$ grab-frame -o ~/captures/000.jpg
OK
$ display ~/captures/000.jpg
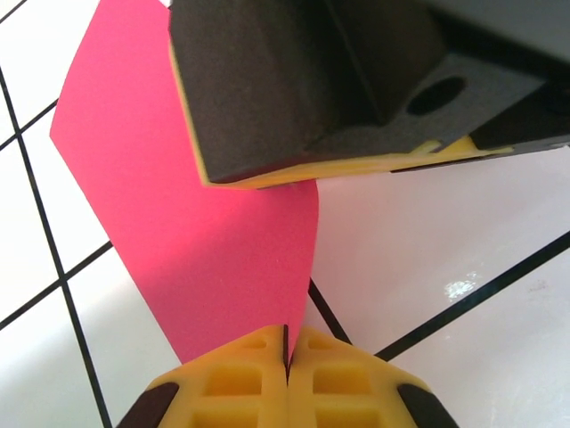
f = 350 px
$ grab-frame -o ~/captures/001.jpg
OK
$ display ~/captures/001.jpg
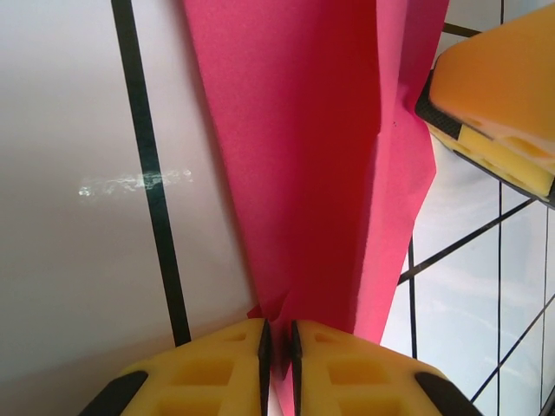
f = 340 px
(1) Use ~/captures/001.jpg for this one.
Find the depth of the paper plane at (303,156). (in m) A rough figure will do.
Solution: Seen from the camera, the paper plane at (303,156) lies at a depth of 0.10 m.
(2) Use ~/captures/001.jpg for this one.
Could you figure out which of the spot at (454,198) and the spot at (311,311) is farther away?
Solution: From the camera's viewpoint, the farther of the spot at (454,198) and the spot at (311,311) is the spot at (454,198).
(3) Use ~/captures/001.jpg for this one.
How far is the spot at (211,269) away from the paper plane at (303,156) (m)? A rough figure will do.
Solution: The vector from the spot at (211,269) to the paper plane at (303,156) has a length of 0.04 m.
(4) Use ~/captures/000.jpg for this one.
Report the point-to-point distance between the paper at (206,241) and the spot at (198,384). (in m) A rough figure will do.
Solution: The distance of the paper at (206,241) from the spot at (198,384) is about 0.07 m.
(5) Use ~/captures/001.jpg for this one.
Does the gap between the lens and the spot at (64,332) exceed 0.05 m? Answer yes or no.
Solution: Yes
